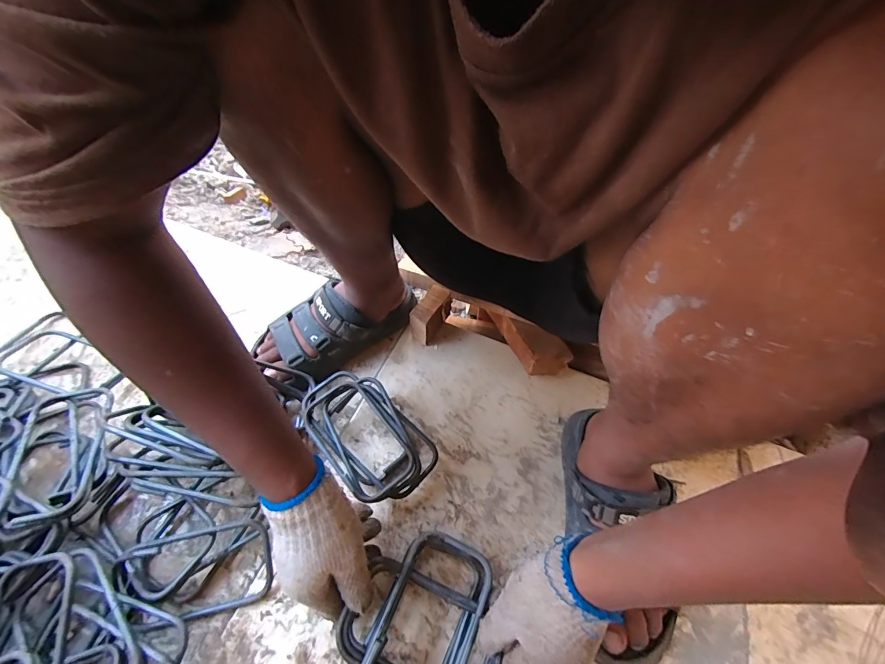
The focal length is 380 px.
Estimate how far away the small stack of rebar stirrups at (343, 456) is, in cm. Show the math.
Edges: (317, 384), (413, 492)
Physical size ≈ 17.9 cm
Size in pixels = sqrt((413 - 317)^2 + (492 - 384)^2) = 144 px
Distance = focal length * physical size / size in pixels = 380 * 17.9 / 144 = 47.2 cm
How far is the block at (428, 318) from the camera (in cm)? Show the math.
Edges: (443, 287), (415, 340)
Physical size ≈ 9.2 cm
Size in pixels = sqrt((443 - 415)^2 + (340 - 287)^2) = 60 px
Distance = focal length * physical size / size in pixels = 380 * 9.2 / 60 = 58.3 cm
